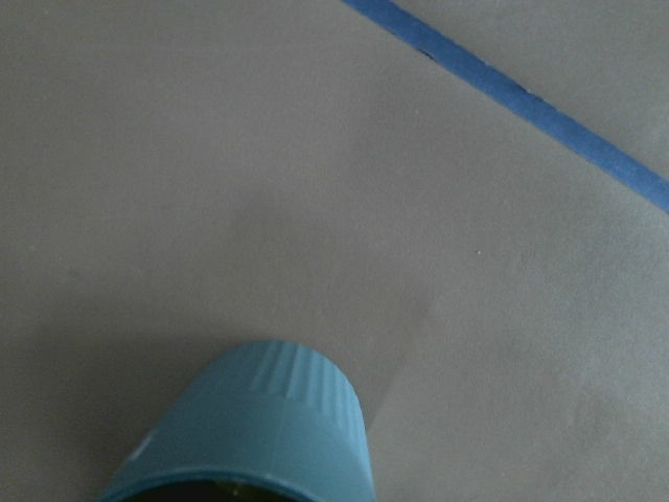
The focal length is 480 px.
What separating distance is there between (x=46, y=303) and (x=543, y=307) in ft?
0.682

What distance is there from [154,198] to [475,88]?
13.6 cm

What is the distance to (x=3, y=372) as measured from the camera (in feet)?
0.679

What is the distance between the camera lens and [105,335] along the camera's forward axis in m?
0.204

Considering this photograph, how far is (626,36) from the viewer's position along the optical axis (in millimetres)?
188

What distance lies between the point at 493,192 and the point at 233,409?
0.129 metres

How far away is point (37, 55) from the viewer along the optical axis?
19.0 cm

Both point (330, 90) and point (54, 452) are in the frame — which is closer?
point (330, 90)

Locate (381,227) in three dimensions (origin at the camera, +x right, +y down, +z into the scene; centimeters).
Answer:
(1.8, -0.9, 19.8)

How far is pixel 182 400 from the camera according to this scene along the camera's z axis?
0.163 meters

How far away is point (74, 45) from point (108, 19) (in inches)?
0.66

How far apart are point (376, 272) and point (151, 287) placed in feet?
0.309

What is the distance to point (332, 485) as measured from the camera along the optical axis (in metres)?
0.114

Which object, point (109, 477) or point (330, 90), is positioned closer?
point (330, 90)

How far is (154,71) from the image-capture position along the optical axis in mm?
190

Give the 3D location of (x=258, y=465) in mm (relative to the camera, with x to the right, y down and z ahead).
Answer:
(-18, 49, 110)

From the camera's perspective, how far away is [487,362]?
0.672ft

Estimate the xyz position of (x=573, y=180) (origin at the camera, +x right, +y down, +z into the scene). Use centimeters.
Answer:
(9.6, -2.8, 19.5)

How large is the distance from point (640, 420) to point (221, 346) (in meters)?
0.183

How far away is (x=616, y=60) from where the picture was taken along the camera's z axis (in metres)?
0.189
